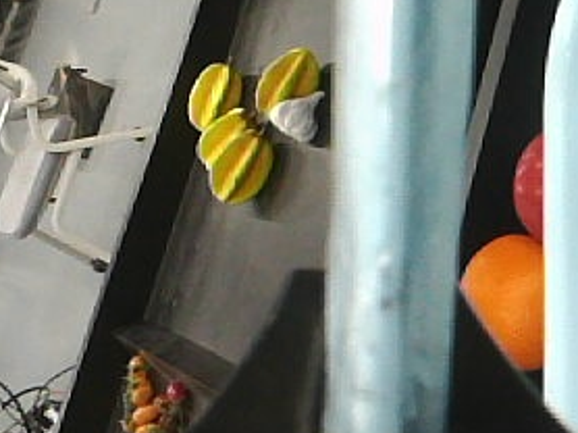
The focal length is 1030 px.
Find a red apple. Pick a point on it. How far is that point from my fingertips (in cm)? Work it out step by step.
Where the fingertips would meet: pixel (370, 333), depth: about 12.0 cm
Red apple: pixel (529, 173), depth: about 70.8 cm
Forward = object depth - fingertip depth = 70.8 - 12.0 = 58.8 cm
Right of the fingertips: about 11.1 cm
Down from the fingertips: about 3.7 cm
Distance = sqrt(forward^2 + right^2 + down^2) = sqrt(58.8^2 + 11.1^2 + 3.7^2) = 60.0 cm
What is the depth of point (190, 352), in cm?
127.1
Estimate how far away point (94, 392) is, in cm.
143.8
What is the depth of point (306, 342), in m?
0.10
